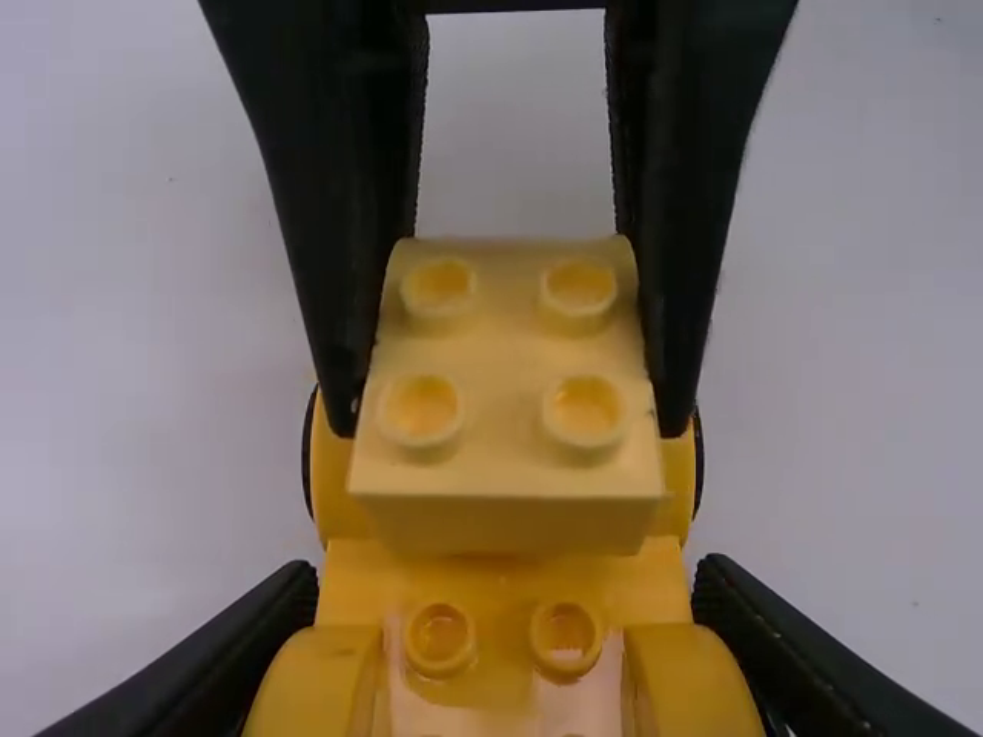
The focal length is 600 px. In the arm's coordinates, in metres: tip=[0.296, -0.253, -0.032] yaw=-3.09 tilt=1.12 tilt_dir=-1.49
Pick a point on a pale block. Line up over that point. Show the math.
Pale block: pixel (499, 399)
Spot straight below the gripper: (507, 591)
Offset right in the picture ≈ 0.002 m
Offset up in the picture ≈ 0.010 m
Picture right, in the arm's axes = (cos(yaw), sin(yaw)) = (cos(-3.09), sin(-3.09)) = (-0.999, -0.052)
Picture up, in the arm's axes = (-sin(yaw), cos(yaw)) = (0.052, -0.999)
Move = offset right * picture right + offset up * picture up = 0.002 * (-0.999, -0.052) + 0.010 * (0.052, -0.999) = (-0.001, -0.010) m
Goal = tip + move = (0.296, -0.253) + (-0.001, -0.010) = (0.295, -0.263) m
Distance to move = sqrt((-0.001)^2 + (-0.010)^2) = 0.010 m
Already lined up (within 0.02 m)? 0.010 < 0.02, so yes
